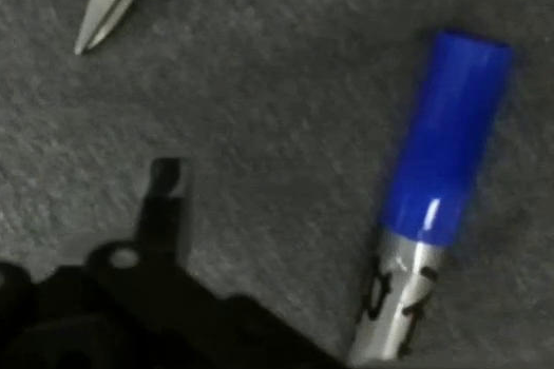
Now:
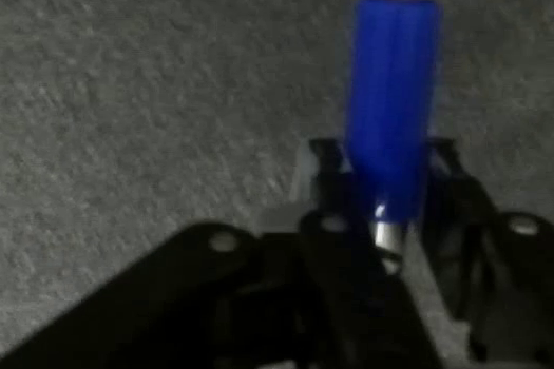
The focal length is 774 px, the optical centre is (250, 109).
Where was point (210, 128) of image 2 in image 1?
hidden
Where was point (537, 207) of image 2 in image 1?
[544, 341]
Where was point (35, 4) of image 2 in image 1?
out of view
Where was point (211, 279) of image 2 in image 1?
on the gripper
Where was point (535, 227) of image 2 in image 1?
on the gripper
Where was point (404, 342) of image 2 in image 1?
on the gripper
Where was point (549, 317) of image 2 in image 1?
on the gripper
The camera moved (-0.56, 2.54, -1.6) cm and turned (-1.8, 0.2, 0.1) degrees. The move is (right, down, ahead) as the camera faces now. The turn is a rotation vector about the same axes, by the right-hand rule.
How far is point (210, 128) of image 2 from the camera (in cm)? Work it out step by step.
Same point in image 1: hidden, so can't triangulate
Depth ≈ 20.7 cm
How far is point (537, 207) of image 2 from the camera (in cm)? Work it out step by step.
Same point in image 1: (544, 341)
Lens distortion: small
With the camera's turn undone = (544, 341) rotated by (1.8, -0.2, -0.1) degrees = (539, 314)
Shift in y = 314 - 207 = 107 px
Pixels from centre = 314 - 109 = 205 px
Depth = (focal length × move down - pixels from centre × move ahead) / shift = (774 × 2.54 - 205 × (-1.6)) / 107 = (1965.96 - (-328)) / 107 = 2293.96 / 107 = 21.4 cm
